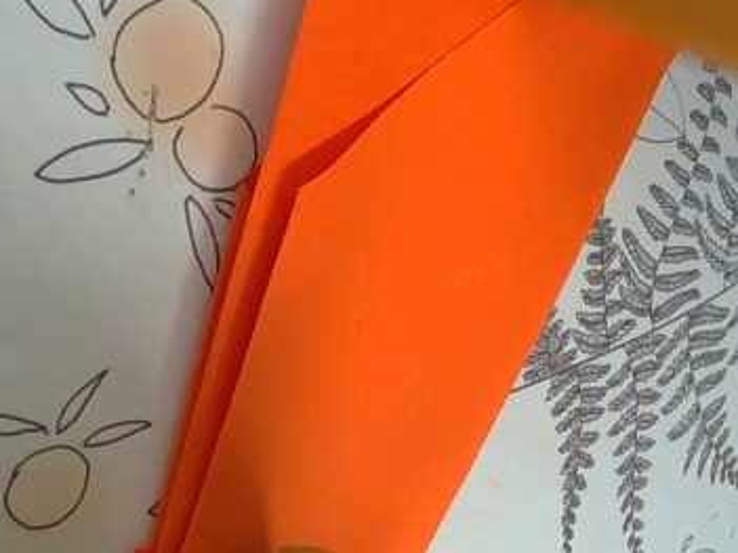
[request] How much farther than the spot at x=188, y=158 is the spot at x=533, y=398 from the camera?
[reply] approx. 4.6 cm
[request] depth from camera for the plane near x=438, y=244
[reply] approx. 10.3 cm
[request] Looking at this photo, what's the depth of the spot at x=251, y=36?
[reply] approx. 8.4 cm
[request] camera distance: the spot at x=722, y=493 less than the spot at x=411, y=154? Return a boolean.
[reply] false
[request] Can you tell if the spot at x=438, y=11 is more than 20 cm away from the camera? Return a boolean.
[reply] false
